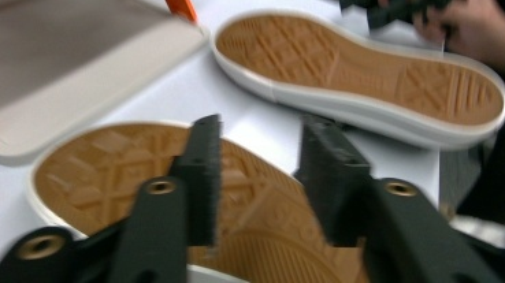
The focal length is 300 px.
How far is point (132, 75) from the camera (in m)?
0.28
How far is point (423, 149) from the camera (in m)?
0.28
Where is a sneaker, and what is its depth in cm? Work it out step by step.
Location: (423, 96)
Opposite edges: (212, 41), (504, 118)
Size in pixels = √((504 - 212)² + (118 - 41)²) = 302 px
Real size ≈ 24.9 cm
Distance = focal length · real size / size in pixels = 300 · 24.9 / 302 = 24.7 cm
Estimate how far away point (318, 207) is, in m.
0.09
